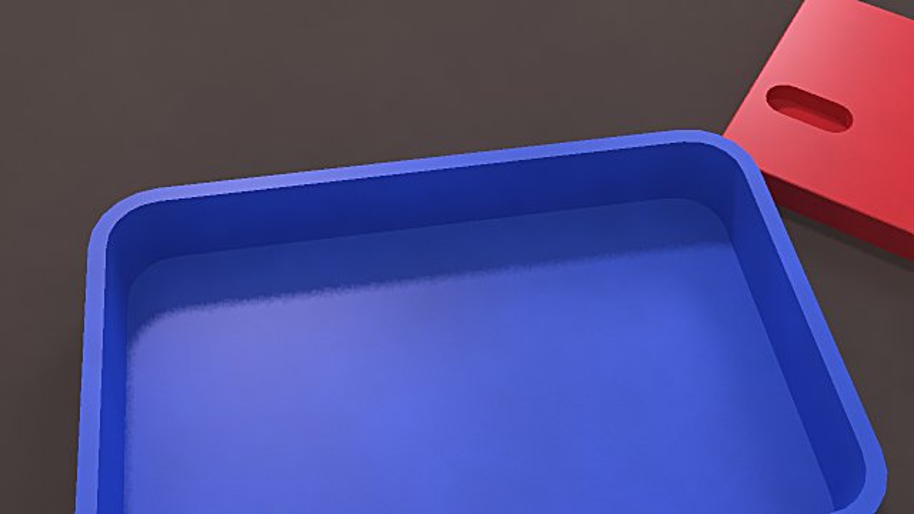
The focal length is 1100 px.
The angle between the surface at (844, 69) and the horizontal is 0°.
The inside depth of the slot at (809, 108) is 0.9 centimetres.
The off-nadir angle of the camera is 37°.
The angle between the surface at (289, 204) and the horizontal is 90°.
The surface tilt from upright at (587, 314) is 90°.
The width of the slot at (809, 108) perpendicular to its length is 1.9 centimetres.
